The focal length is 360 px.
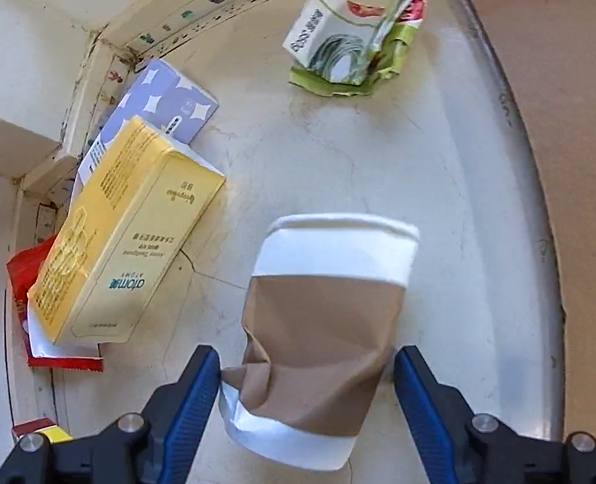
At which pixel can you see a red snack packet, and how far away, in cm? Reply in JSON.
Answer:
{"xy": [30, 312], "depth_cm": 14.4}

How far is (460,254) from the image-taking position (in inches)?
4.41

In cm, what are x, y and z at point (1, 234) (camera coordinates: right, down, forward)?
(-22.6, -0.9, 20.5)

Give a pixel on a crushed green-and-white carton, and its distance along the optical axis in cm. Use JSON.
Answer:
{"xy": [352, 41], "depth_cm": 14.3}

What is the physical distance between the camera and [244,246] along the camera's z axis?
0.497 feet

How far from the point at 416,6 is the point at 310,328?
13.0cm

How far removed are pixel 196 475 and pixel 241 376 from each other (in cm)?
8.6

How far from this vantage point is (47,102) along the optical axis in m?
0.178

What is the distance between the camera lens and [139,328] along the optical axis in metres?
0.173

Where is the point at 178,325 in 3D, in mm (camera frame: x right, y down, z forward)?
(-57, 39, 161)

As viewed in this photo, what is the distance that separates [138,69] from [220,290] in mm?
185

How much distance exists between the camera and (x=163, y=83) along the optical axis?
0.154 meters

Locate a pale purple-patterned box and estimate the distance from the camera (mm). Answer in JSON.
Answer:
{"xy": [170, 100], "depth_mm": 157}

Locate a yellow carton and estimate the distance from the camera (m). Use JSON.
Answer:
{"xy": [124, 241], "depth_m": 0.133}

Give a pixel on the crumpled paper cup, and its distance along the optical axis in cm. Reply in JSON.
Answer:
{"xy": [323, 342], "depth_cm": 10.0}

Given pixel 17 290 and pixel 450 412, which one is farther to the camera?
pixel 17 290

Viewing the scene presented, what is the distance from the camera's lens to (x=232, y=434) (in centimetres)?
10.0

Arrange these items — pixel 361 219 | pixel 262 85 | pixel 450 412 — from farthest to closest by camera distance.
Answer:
1. pixel 262 85
2. pixel 361 219
3. pixel 450 412

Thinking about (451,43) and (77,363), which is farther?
(77,363)

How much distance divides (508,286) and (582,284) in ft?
0.085

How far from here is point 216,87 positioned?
18.2 centimetres

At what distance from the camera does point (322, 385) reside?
0.317 ft
